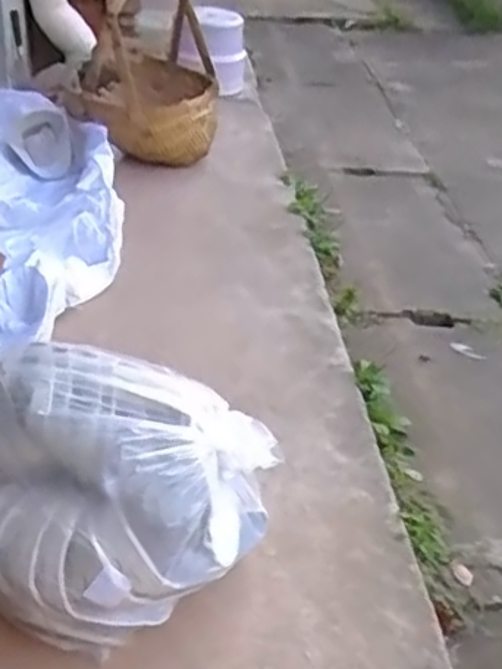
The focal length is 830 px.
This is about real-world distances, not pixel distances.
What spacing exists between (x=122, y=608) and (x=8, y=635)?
0.563 feet

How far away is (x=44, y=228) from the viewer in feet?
5.744

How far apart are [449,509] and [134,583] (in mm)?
566

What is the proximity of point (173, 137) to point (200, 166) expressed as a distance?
5.36 inches

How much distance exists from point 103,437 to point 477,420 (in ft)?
2.573

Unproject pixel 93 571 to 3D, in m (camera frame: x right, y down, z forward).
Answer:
(-0.168, 0.254, 0.854)

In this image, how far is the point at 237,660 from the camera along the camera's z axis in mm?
931

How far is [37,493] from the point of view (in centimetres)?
90.1

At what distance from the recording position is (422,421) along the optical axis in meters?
1.405

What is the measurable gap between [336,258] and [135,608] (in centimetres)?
110.1

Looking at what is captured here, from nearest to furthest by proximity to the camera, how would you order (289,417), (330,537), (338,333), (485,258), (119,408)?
(119,408), (330,537), (289,417), (338,333), (485,258)

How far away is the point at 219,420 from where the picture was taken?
976 millimetres

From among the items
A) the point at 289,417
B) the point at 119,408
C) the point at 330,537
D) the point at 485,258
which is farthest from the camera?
the point at 485,258

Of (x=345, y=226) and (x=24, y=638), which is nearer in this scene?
(x=24, y=638)

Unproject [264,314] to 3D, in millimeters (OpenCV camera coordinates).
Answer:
(24, -34, 1606)

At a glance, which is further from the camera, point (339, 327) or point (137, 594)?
point (339, 327)

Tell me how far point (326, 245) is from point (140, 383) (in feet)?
3.230

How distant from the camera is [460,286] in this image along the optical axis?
5.948 feet

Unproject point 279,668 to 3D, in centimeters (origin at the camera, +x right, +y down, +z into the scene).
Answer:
(3.5, 38.7, 93.0)

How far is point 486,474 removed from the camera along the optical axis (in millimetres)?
1329

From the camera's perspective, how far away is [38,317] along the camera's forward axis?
56.62 inches

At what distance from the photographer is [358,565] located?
1.091m

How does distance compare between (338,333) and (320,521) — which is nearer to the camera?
(320,521)
